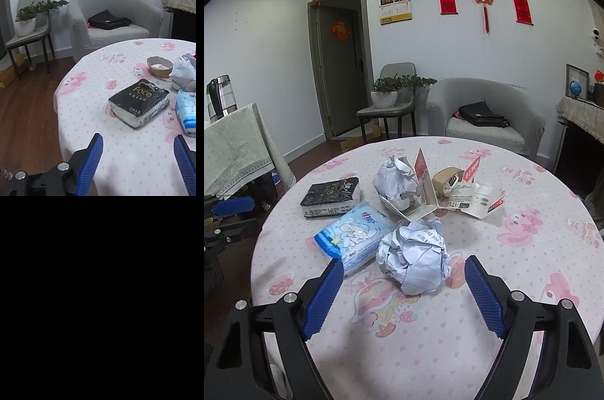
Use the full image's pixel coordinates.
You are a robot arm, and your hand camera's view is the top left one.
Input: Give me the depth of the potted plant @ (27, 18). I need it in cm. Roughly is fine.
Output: It's roughly 110cm from the lens.
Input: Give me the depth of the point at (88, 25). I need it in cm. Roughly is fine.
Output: It's roughly 131cm from the lens.
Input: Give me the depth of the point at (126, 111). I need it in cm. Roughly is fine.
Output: It's roughly 18cm from the lens.
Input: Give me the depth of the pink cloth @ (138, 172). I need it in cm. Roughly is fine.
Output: It's roughly 14cm from the lens.
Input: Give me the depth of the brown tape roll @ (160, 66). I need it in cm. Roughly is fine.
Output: It's roughly 27cm from the lens.
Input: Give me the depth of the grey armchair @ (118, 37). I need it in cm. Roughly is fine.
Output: It's roughly 105cm from the lens.
